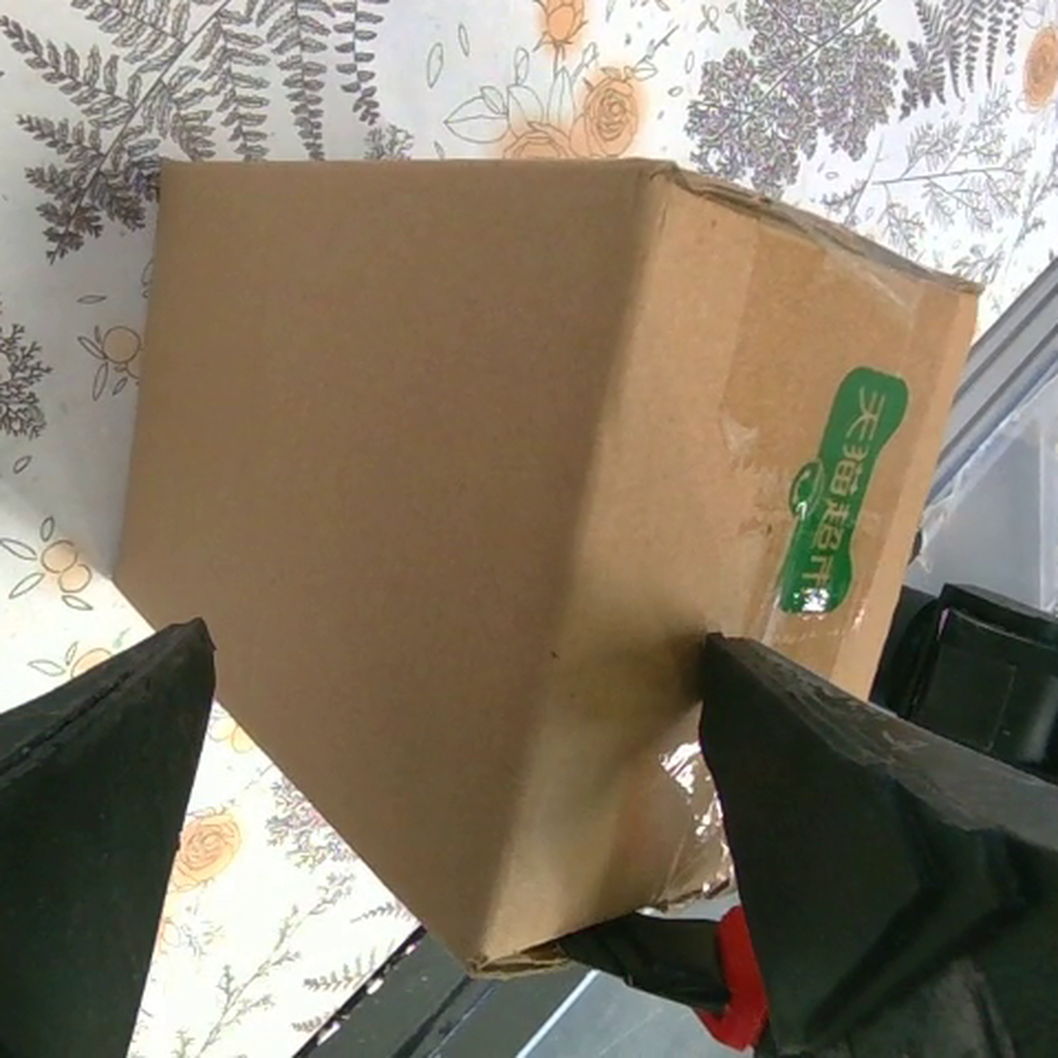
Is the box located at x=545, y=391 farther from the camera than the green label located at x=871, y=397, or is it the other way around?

That would be the green label.

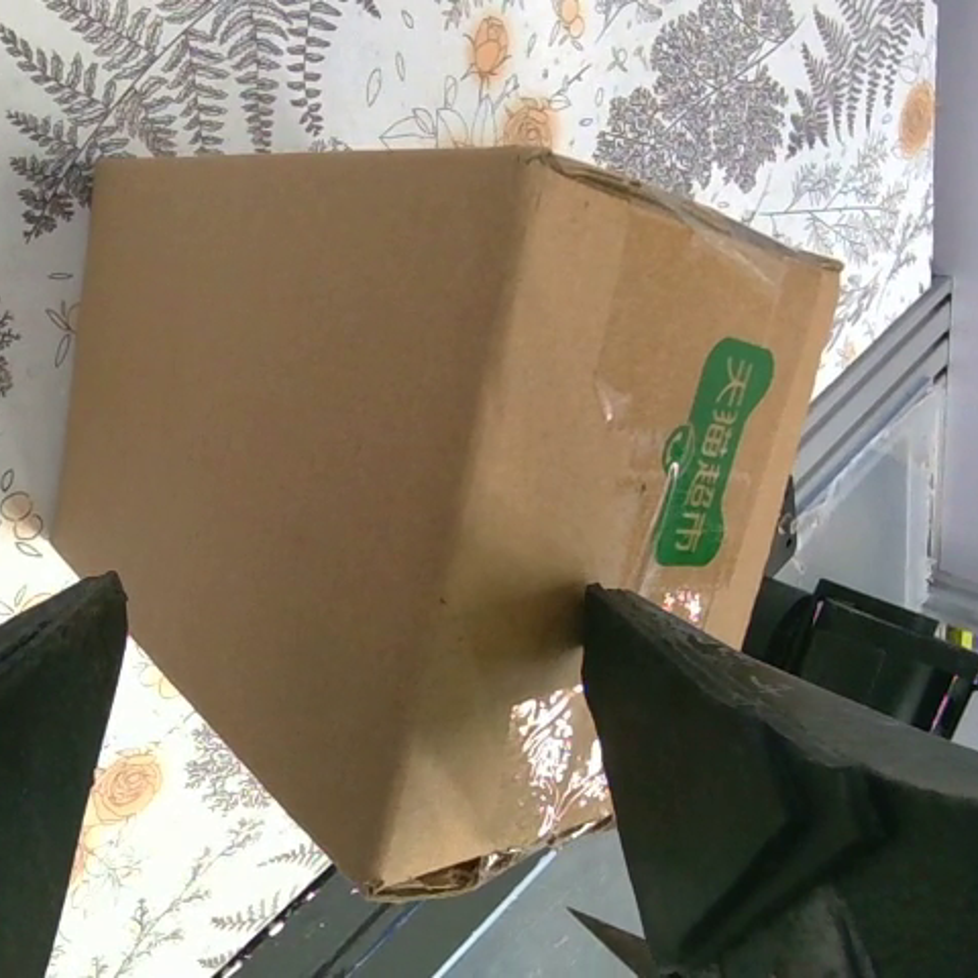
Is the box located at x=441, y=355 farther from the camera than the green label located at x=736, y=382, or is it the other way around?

That would be the green label.

